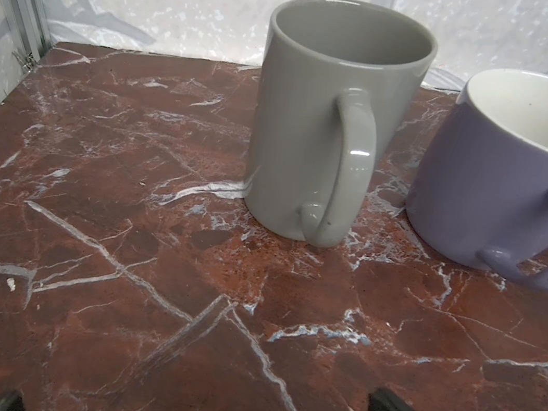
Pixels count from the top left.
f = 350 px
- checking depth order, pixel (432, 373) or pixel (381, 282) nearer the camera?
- Pixel (432, 373) is nearer.
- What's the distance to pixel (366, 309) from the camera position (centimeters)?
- Depth: 22cm.
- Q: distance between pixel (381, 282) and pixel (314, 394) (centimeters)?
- Estimated: 8cm.
